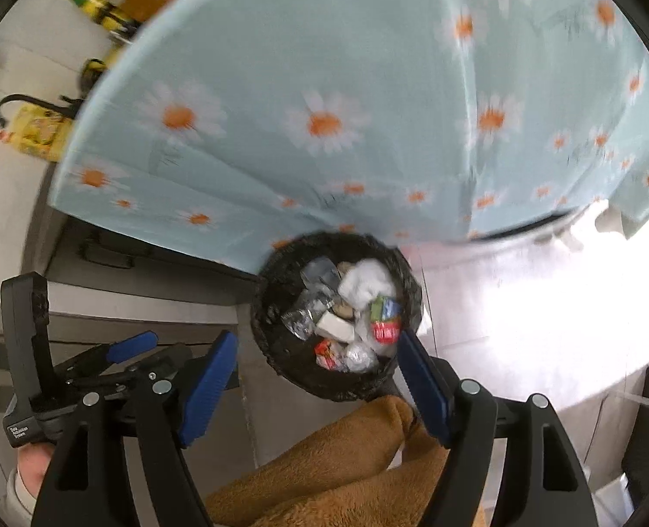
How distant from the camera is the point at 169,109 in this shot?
0.122m

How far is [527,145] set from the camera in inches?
7.07

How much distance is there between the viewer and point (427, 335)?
786 mm

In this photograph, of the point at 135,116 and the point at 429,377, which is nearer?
the point at 429,377

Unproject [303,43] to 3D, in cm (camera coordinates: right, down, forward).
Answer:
(-0.9, -11.0, 9.9)

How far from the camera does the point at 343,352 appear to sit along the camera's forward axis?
0.398 m

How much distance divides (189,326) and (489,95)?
99.6 centimetres

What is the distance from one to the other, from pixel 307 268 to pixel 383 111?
0.308 metres

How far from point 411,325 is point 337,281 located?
0.478ft

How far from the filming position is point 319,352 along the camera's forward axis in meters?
0.420

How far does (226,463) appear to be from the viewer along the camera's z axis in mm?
810

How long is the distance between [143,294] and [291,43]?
0.833 meters

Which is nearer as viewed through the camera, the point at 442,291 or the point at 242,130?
the point at 242,130

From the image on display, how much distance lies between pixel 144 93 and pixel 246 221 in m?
0.210

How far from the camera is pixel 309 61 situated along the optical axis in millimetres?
111

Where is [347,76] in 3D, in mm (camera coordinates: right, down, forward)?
(14, -106, 124)

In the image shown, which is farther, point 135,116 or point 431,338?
point 431,338

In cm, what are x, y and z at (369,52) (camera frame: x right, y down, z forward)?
(2.5, -11.2, 10.7)

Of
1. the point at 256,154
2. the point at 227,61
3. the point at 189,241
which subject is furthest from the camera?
the point at 189,241

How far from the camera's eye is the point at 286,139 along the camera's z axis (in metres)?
0.173

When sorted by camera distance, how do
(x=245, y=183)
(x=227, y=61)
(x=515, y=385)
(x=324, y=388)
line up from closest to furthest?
1. (x=227, y=61)
2. (x=245, y=183)
3. (x=324, y=388)
4. (x=515, y=385)

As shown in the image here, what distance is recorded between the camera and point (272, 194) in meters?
0.256

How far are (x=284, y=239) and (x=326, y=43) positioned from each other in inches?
11.99
